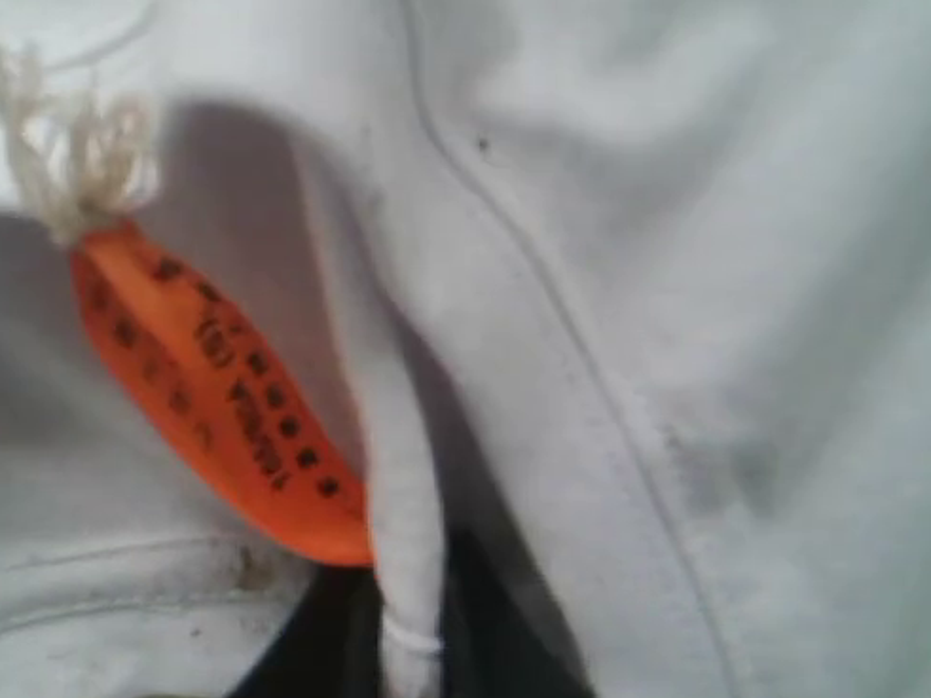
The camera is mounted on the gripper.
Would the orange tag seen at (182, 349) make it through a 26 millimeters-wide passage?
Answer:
yes
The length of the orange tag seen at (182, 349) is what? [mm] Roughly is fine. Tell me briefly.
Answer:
The object referred to as the orange tag seen at (182, 349) is roughly 46 millimeters long.
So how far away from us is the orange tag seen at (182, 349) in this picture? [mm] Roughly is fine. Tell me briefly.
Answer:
In camera coordinates, the orange tag seen at (182, 349) has a depth of 99 millimeters.
